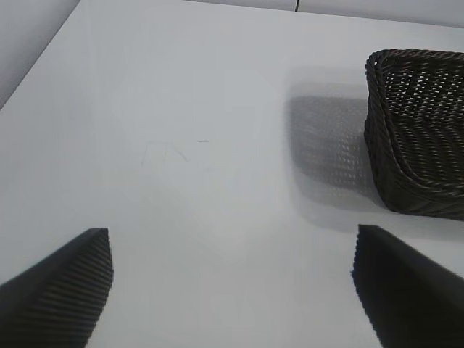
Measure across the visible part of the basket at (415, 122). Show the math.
Physical span ~ 18.8 cm
Opposite edges: (414, 50), (414, 214)
Span in pixels = 214 - 50 = 164 px
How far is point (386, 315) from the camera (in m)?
0.105
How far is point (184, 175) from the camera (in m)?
0.428
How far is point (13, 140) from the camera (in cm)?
44.0
